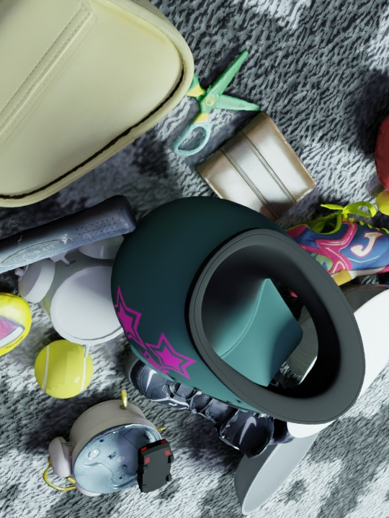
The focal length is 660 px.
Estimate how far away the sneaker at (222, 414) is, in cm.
81.5
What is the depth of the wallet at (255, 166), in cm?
73.4
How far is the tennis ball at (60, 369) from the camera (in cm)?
74.2
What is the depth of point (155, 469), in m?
0.804
